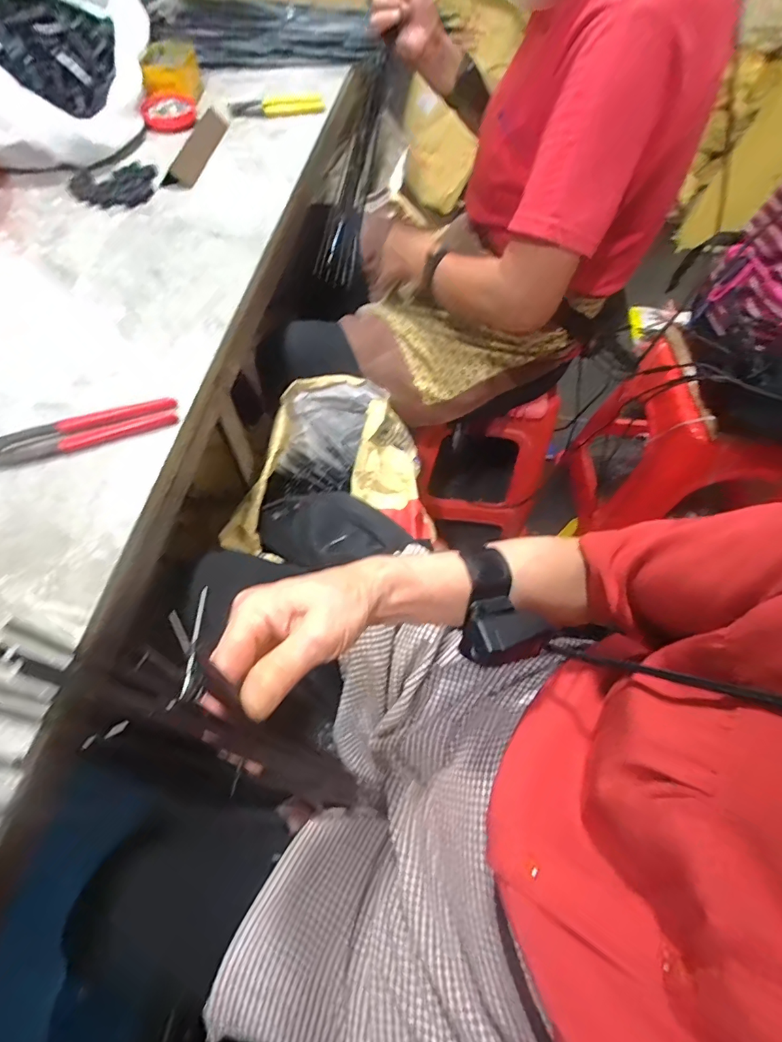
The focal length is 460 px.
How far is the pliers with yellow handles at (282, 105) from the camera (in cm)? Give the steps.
Opposite edges: (227, 110), (324, 102)
Physical size ≈ 17.2 cm
Size in the image = √((324 − 227)² + (110 − 102)²) = 97 px
Depth = focal length × physical size / size in the image = 460 × 17.2 / 97 = 81.6 cm
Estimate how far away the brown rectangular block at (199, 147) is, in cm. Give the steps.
Opposite edges: (215, 107), (167, 186)
Physical size ≈ 14.7 cm
Size in the image = √((215 − 167)² + (186 − 107)²) = 92 px
Depth = focal length × physical size / size in the image = 460 × 14.7 / 92 = 73.5 cm
